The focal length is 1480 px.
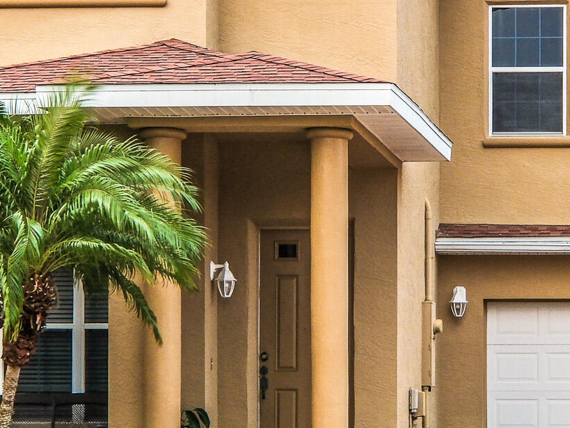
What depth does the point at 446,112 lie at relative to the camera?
18438mm

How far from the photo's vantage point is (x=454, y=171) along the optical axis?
18.5 m

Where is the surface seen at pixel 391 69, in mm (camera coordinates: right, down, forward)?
(1077, -1460, 14921)

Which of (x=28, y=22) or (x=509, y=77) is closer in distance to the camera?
(x=28, y=22)

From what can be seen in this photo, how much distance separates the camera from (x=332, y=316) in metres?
13.3

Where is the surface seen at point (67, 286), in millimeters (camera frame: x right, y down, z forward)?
(-2269, 750, 15596)

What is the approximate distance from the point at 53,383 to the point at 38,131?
4318 millimetres

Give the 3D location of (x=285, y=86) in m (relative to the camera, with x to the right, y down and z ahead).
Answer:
(0.01, -1.08, 12.55)

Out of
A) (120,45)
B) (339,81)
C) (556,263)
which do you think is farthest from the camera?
(556,263)

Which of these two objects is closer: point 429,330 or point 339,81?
point 339,81

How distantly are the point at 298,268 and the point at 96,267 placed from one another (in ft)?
13.2

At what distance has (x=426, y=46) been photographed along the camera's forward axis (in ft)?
56.7

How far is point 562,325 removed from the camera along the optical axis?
18.2m

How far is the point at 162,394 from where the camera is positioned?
13.4 m

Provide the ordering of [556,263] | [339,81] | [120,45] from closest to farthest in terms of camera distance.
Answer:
[339,81] < [120,45] < [556,263]

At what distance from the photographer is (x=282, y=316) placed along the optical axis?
16.0 m

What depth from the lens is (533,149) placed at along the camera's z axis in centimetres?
1834

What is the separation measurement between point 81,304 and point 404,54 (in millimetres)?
4255

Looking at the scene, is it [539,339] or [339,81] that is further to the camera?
[539,339]

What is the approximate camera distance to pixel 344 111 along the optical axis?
1268 centimetres

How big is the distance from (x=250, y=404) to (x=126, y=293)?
10.4ft

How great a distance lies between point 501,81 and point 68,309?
20.8 ft

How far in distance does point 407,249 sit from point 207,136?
8.39 ft
